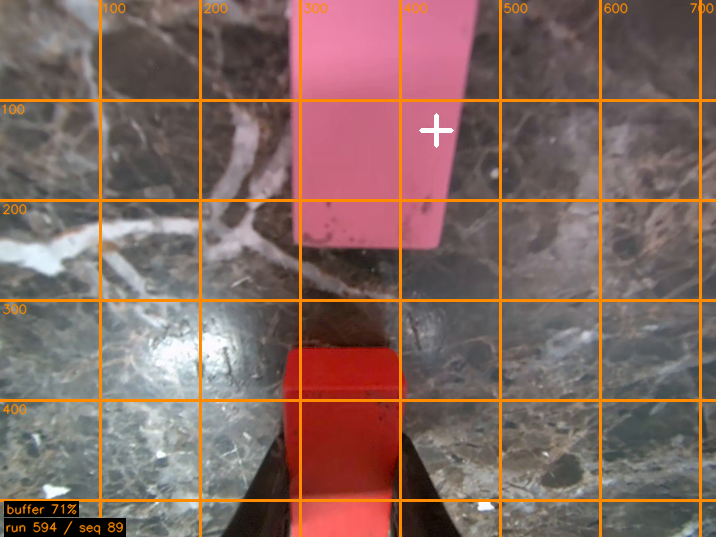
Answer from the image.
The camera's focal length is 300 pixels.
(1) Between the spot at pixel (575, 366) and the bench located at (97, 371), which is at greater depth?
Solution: Farther: the spot at pixel (575, 366)
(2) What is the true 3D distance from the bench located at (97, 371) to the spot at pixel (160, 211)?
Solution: 4.8 cm
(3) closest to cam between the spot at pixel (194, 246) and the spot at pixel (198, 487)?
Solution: The spot at pixel (194, 246) is the nearer one.
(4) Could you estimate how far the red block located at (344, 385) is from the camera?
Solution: 7.2 cm from the camera.
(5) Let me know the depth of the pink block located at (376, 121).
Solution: I'd estimate 5.2 cm.
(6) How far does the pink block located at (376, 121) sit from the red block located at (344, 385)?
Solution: Just about 5.4 cm.
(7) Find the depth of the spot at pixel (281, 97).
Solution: Somewhere near 6.2 cm.
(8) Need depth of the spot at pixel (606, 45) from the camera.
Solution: Roughly 6.7 cm from the viewpoint.
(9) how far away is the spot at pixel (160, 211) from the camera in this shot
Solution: Maybe 6.6 cm.
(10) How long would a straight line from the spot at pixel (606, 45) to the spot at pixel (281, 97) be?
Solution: Estimated: 6.8 cm.
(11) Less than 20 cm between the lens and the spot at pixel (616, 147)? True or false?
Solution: True
